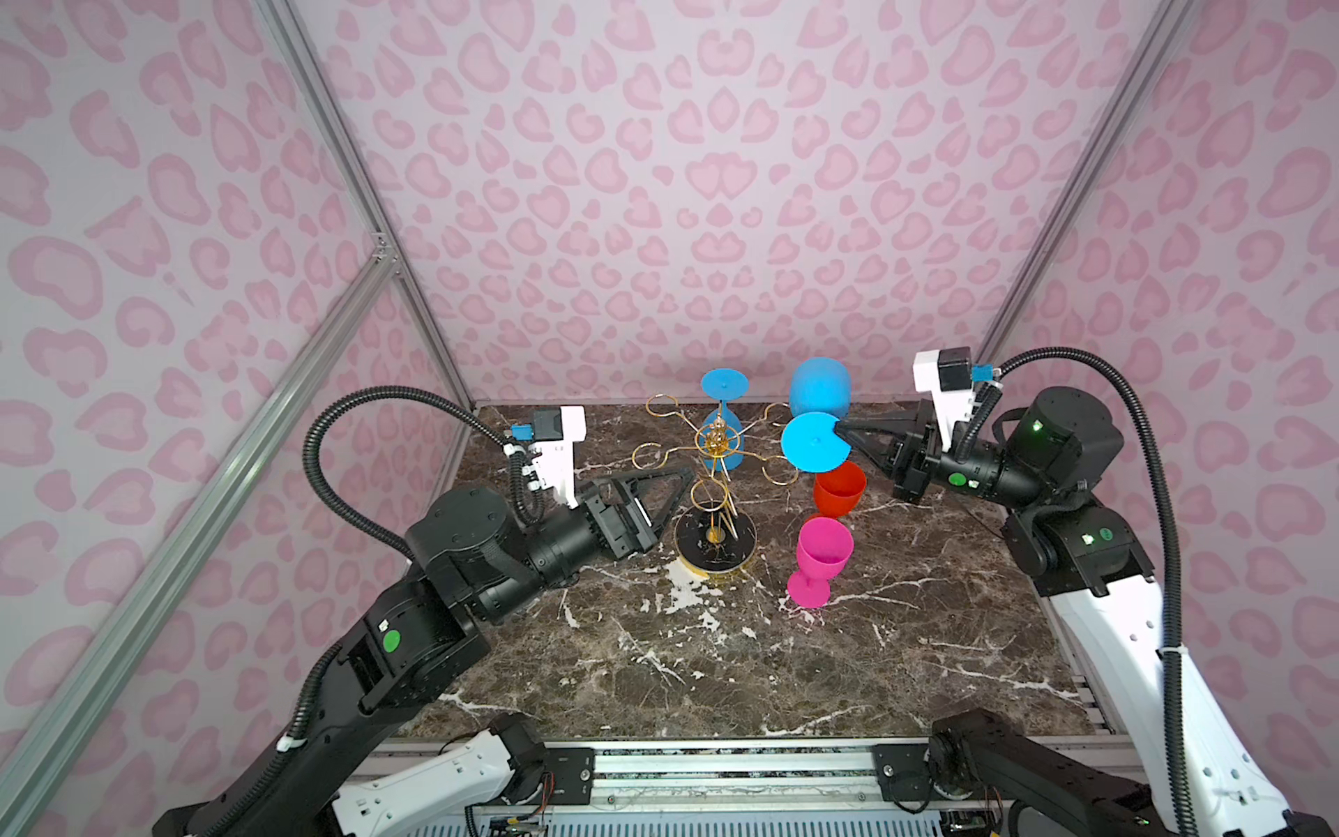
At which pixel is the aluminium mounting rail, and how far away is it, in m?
(707, 773), 0.762 m
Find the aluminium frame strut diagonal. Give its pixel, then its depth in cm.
(167, 571), 53.2 cm
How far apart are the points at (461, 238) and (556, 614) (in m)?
0.70
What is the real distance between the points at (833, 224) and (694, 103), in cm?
31.9
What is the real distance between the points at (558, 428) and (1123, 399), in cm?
50.0
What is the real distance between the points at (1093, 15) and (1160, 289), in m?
0.39
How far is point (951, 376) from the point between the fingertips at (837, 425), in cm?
12.6
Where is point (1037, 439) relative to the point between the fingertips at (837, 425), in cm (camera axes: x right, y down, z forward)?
13.7, 1.7, -11.7
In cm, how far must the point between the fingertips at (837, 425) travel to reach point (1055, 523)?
21.2
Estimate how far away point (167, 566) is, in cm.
53.5
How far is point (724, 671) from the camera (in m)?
0.85
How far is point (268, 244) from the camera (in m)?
0.71
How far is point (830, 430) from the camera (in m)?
0.56
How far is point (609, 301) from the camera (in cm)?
106.9
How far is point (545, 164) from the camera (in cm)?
87.2
